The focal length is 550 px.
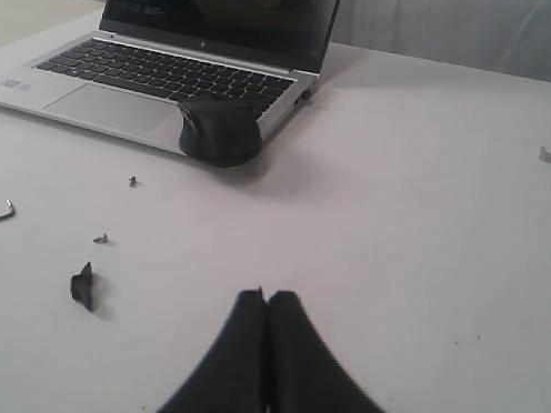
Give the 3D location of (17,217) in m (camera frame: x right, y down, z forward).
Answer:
(-0.189, 0.008, 0.399)

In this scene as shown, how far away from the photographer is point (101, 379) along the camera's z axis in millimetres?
294

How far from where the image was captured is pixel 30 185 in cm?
43.2

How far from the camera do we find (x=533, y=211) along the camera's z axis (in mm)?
443

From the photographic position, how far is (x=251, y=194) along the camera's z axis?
0.438 meters

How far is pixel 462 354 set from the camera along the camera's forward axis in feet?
1.058

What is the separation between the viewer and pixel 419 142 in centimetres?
52.4

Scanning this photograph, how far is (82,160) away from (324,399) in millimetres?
430

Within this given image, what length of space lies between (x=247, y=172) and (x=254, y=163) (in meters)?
0.016

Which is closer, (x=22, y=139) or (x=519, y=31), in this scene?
(x=22, y=139)

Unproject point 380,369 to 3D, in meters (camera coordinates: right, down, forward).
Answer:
(0.058, 0.090, 0.310)

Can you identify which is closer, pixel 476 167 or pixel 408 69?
pixel 476 167

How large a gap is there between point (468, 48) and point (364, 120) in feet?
1.007

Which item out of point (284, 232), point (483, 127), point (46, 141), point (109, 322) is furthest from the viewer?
point (483, 127)

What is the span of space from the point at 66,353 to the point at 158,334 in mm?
51

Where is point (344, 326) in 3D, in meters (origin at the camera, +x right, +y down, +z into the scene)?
(0.041, 0.072, 0.333)

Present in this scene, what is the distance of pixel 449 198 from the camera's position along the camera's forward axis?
451mm

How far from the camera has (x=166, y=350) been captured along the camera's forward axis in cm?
31.1

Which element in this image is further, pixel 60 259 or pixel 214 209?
pixel 214 209

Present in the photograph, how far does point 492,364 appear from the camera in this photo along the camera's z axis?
31.8 cm

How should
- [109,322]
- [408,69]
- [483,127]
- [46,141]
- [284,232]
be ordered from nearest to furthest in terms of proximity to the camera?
1. [109,322]
2. [284,232]
3. [46,141]
4. [483,127]
5. [408,69]

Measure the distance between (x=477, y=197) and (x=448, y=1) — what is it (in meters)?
0.403

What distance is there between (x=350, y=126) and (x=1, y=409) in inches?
15.16
